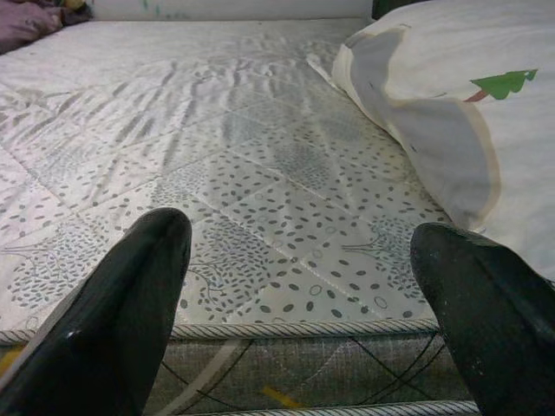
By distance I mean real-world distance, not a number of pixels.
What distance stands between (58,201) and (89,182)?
0.041 meters

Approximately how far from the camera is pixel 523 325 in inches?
2.42

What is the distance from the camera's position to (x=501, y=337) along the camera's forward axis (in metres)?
0.064

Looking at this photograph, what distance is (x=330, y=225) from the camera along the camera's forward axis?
1.143 feet

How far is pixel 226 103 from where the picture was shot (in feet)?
2.019

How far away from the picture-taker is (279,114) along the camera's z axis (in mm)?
580

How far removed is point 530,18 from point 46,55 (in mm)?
1012

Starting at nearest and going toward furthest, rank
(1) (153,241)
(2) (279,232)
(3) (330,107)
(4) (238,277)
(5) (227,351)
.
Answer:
(1) (153,241) < (5) (227,351) < (4) (238,277) < (2) (279,232) < (3) (330,107)

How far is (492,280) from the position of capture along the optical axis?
71 mm

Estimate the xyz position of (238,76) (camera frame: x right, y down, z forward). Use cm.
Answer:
(-9.1, -27.6, 74.8)

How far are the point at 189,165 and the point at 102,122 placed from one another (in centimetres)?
21.1

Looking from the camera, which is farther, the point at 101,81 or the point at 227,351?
the point at 101,81

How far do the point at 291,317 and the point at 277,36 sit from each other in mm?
1020

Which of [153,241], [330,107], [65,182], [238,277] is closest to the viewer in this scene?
[153,241]

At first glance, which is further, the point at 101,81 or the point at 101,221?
the point at 101,81

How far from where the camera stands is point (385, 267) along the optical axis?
304 millimetres

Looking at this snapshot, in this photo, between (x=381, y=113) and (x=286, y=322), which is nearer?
(x=286, y=322)

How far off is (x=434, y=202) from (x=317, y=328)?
21.7 centimetres

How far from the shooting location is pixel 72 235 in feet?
1.077

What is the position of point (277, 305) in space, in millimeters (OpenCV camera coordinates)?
(-3, 75, 267)

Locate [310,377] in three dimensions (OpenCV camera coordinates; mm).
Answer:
(22, 124, 253)

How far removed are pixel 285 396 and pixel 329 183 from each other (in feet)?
0.769

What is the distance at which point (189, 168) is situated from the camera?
429 millimetres
